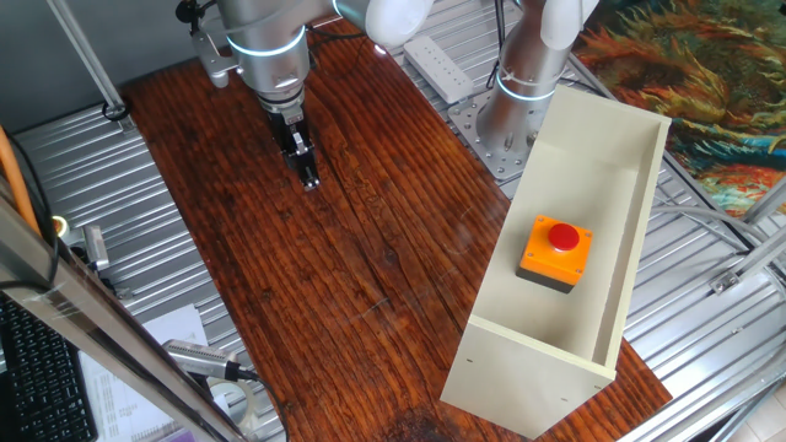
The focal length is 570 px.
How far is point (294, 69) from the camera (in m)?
0.75
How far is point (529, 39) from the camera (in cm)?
99.7
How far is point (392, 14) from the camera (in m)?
0.64
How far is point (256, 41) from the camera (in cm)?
68.8
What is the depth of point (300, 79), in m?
0.77
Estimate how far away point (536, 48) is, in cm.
100.2
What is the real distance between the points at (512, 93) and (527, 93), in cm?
2.9
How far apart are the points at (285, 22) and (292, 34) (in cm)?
2.6
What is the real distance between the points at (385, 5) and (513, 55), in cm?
47.8
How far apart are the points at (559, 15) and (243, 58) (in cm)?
51.5
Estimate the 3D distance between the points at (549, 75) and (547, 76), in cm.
0.5
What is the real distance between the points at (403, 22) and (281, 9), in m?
0.14
